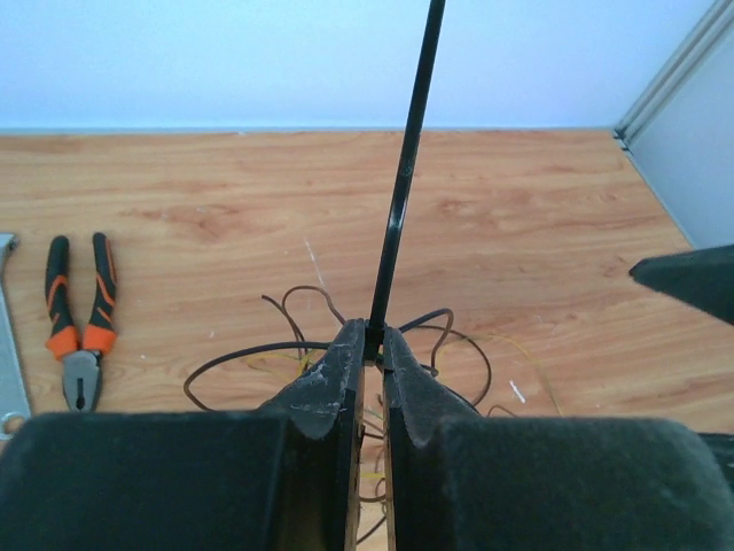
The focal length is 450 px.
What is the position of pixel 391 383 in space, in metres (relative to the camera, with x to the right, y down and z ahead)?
(0.004, 0.022, 0.095)

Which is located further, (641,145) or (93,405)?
(641,145)

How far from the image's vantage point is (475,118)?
2.377ft

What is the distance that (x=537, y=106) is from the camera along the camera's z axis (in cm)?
73.4

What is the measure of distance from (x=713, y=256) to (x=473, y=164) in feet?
1.584

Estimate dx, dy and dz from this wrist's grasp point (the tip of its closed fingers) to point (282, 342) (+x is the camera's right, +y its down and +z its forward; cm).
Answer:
(-9.2, 4.5, 30.5)

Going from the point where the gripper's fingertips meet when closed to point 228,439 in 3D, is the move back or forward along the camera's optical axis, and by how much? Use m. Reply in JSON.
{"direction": "back", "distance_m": 0.116}

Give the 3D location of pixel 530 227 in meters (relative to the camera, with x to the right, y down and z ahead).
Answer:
(0.215, -0.071, 0.615)

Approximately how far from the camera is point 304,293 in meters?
0.491

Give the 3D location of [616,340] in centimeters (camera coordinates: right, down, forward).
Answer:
(29.5, 7.4, 54.1)

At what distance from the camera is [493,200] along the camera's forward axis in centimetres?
63.0

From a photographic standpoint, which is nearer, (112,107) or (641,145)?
(112,107)

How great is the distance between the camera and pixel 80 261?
45.8 centimetres

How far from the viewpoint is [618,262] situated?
61.4 cm

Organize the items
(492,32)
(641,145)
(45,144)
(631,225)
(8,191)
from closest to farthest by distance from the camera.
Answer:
(8,191)
(45,144)
(492,32)
(631,225)
(641,145)

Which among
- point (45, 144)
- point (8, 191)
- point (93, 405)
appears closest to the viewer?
point (93, 405)

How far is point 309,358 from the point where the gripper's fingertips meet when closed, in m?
0.315

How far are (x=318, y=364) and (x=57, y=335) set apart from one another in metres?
0.395

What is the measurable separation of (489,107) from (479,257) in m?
0.291

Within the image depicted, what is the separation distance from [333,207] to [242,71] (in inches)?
8.17

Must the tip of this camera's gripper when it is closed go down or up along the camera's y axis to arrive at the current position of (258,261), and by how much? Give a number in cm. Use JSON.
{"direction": "up", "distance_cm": 3.9}

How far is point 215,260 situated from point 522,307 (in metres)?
0.361

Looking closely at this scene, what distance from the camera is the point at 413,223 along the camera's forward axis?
577 millimetres

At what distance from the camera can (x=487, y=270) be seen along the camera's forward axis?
0.560 m

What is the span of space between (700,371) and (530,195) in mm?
310

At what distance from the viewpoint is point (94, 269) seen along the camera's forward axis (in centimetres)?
45.6

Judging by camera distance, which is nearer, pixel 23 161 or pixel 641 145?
pixel 23 161
